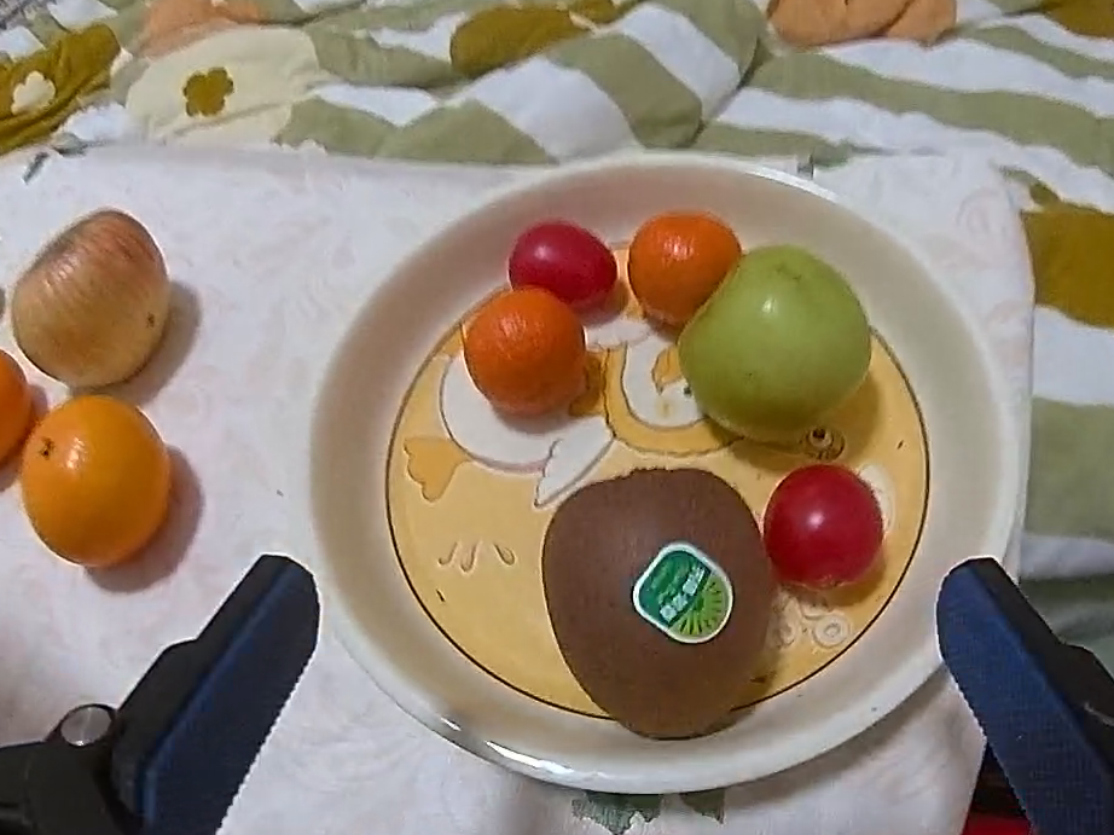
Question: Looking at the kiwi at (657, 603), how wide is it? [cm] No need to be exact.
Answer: 5 centimeters

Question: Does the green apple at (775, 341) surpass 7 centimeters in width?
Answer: no

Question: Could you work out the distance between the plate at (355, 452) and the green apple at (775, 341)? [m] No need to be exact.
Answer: 0.12 meters

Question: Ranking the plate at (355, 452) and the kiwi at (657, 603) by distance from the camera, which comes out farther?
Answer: the plate

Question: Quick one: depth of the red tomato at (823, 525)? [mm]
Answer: 172 millimeters

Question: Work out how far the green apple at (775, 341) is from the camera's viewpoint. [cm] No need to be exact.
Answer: 18 centimeters

